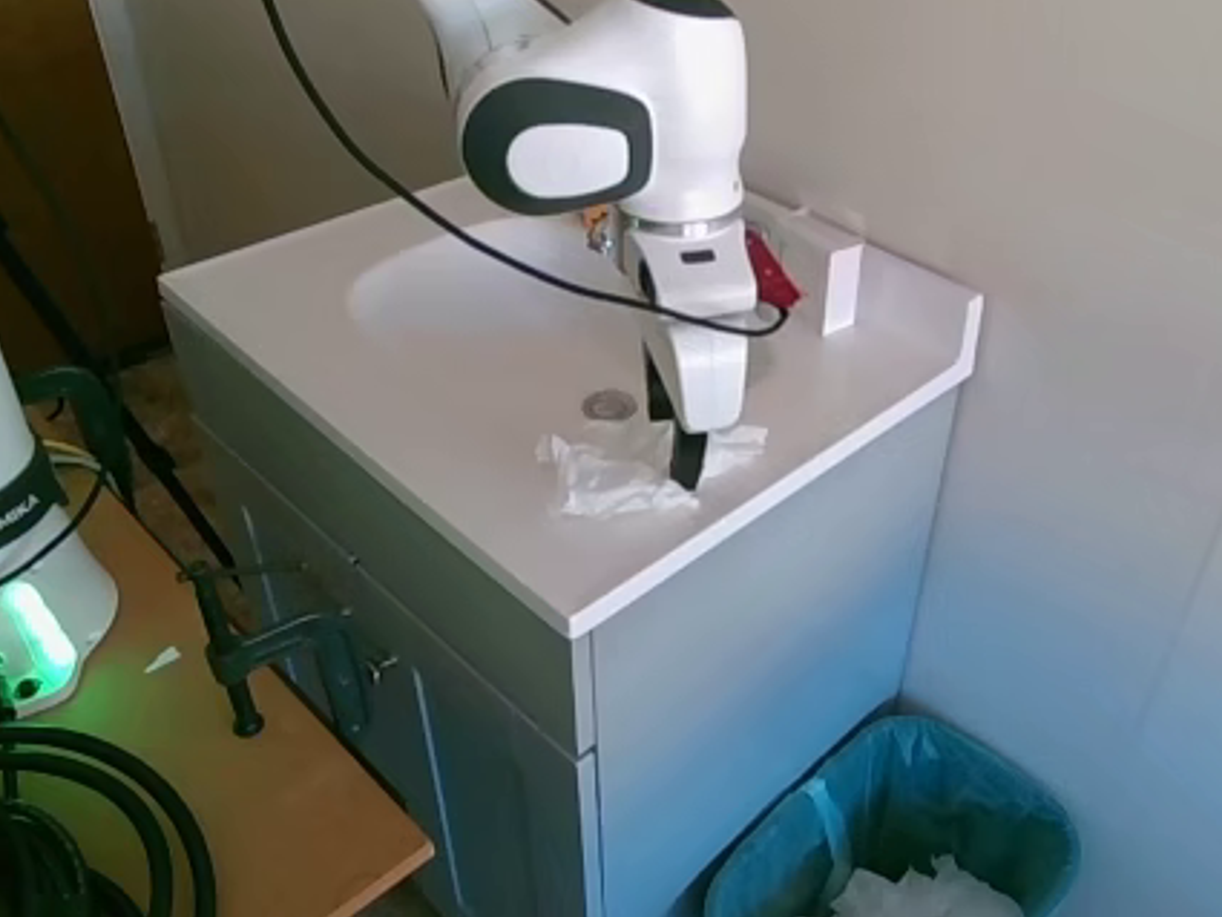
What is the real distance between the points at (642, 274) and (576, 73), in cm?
13.0
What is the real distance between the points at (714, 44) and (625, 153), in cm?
8.1
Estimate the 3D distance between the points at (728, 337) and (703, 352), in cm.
1.9
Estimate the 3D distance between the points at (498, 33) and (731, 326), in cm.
22.9
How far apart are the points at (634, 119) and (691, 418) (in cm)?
18.8
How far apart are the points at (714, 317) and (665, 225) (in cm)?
6.5
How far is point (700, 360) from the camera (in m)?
0.70
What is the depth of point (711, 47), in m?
0.65
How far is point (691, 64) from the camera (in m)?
0.65
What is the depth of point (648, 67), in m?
0.65
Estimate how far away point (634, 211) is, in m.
0.70
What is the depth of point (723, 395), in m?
0.71
